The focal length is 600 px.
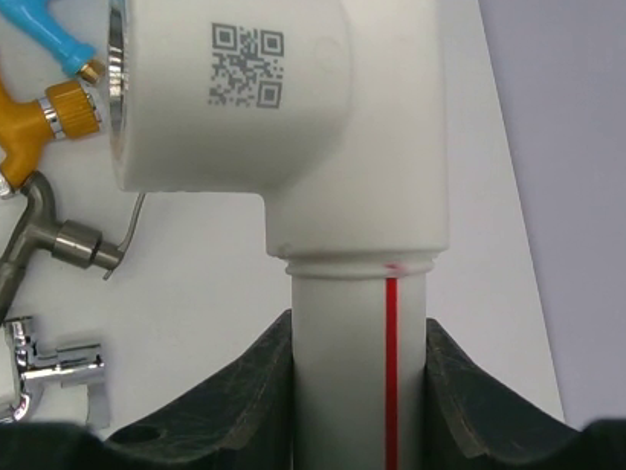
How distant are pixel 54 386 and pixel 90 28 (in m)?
0.259

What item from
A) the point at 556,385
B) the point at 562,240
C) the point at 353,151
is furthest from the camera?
the point at 556,385

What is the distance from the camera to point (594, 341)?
63.6 cm

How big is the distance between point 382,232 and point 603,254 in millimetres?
577

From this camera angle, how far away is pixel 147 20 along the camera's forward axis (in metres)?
0.080

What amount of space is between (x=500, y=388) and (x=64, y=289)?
40.8cm

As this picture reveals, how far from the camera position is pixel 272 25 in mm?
88

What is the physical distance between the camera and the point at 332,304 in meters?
0.105

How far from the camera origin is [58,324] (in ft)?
1.447

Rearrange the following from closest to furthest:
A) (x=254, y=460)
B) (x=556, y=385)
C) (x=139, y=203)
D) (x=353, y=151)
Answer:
(x=254, y=460) < (x=353, y=151) < (x=139, y=203) < (x=556, y=385)

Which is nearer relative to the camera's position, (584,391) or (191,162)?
(191,162)

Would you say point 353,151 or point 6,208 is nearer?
point 353,151

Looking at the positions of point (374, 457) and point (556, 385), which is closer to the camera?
point (374, 457)

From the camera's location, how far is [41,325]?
1.432 feet

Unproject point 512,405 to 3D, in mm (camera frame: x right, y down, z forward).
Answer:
(29, 25, 85)

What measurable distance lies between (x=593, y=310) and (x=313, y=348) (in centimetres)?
60.5

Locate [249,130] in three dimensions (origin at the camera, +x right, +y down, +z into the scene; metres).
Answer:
(-0.009, -0.015, 0.090)

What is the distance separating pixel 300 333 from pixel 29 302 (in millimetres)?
377

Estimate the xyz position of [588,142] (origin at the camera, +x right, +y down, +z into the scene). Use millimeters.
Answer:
(277, -93, 578)

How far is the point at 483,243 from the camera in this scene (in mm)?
638

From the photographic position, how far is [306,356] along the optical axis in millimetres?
110

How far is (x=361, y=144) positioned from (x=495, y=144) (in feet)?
1.938

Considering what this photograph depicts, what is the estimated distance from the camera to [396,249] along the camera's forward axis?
100 millimetres
